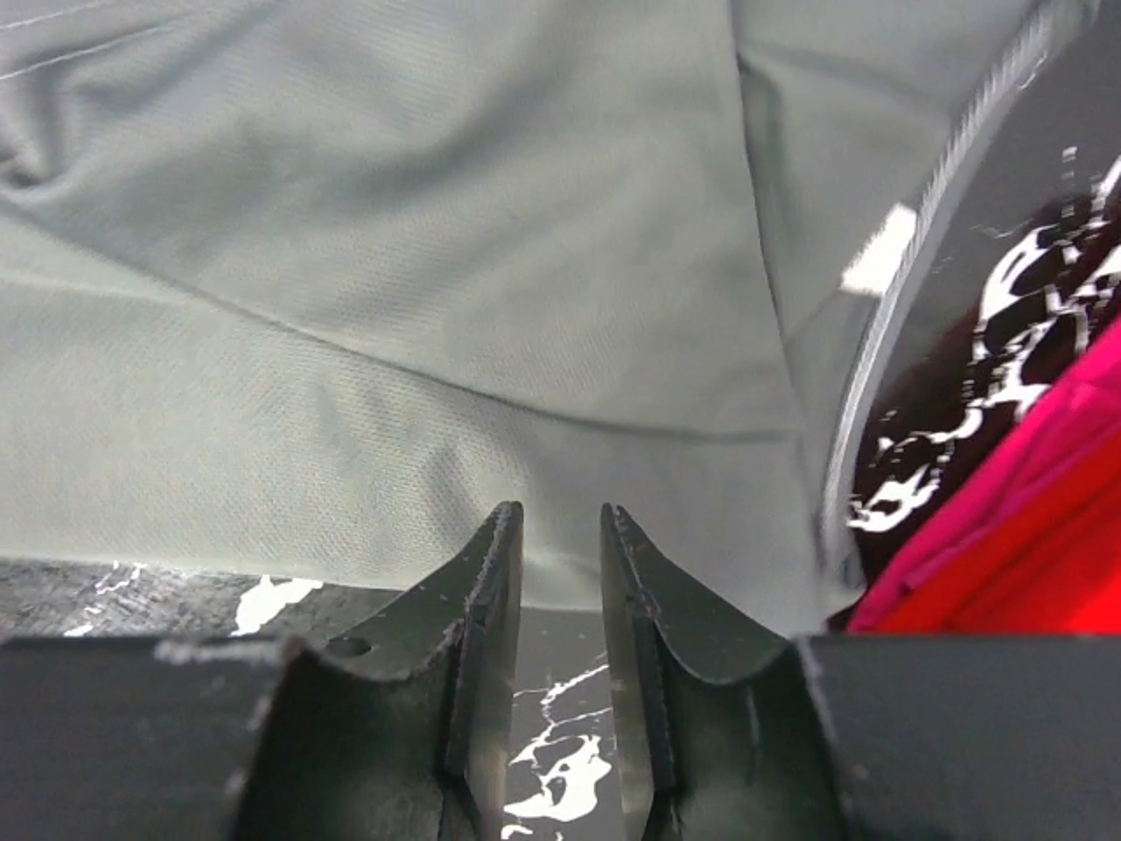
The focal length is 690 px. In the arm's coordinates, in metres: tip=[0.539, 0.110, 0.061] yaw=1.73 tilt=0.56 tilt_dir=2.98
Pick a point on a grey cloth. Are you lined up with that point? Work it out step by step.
Grey cloth: at (363, 272)
Going straight down, the gripper lands at: (529, 445)
Offset right in the picture ≈ -0.040 m
Offset up in the picture ≈ 0.048 m
Picture right, in the arm's axes = (cos(yaw), sin(yaw)) = (cos(1.73), sin(1.73)) = (-0.159, 0.987)
Picture up, in the arm's axes = (-sin(yaw), cos(yaw)) = (-0.987, -0.159)
Move = offset right × picture right + offset up × picture up = -0.040 × (-0.159, 0.987) + 0.048 × (-0.987, -0.159) = (-0.041, -0.047) m
Target = tip + move = (0.539, 0.110) + (-0.041, -0.047) = (0.498, 0.063) m
Distance to move = √((-0.041)² + (-0.047)²) = 0.062 m
Lined up (within 0.02 m)? 0.062 ≥ 0.02, so no
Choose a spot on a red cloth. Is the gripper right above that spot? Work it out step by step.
Red cloth: at (1041, 573)
Going straight down, the gripper lands at: (529, 445)
Offset right in the picture ≈ 0.133 m
Offset up in the picture ≈ -0.032 m
Picture right, in the arm's axes = (cos(yaw), sin(yaw)) = (cos(1.73), sin(1.73)) = (-0.159, 0.987)
Picture up, in the arm's axes = (-sin(yaw), cos(yaw)) = (-0.987, -0.159)
Move = offset right × picture right + offset up × picture up = 0.133 × (-0.159, 0.987) + (-0.032) × (-0.987, -0.159) = (0.010, 0.136) m
Target = tip + move = (0.539, 0.110) + (0.010, 0.136) = (0.549, 0.246) m
Distance to move = √(0.010² + 0.136²) = 0.136 m
Lined up (within 0.02 m)? 0.136 ≥ 0.02, so no
